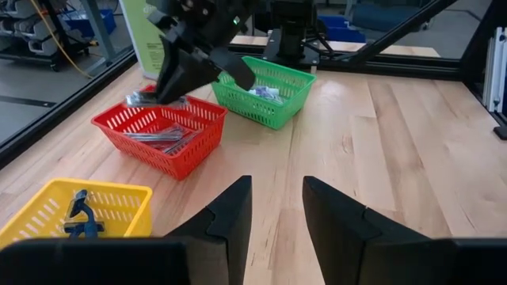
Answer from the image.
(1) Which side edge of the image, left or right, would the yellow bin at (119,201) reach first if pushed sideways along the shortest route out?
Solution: Left.
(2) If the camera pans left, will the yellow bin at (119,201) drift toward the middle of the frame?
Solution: Yes.
